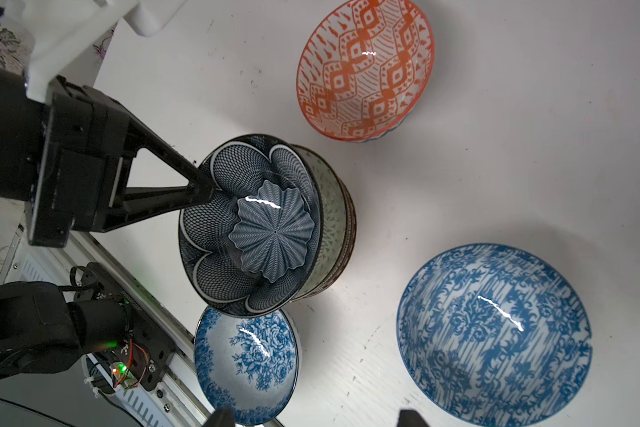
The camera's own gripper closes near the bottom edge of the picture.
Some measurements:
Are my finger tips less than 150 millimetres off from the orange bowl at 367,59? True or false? False.
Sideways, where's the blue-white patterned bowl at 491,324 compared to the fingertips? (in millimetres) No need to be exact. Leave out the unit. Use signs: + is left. -149
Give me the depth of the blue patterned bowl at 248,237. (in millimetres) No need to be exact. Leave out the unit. 245
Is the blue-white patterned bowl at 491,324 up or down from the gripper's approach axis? down
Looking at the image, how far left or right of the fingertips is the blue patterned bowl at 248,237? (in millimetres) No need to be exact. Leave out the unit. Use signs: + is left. 50
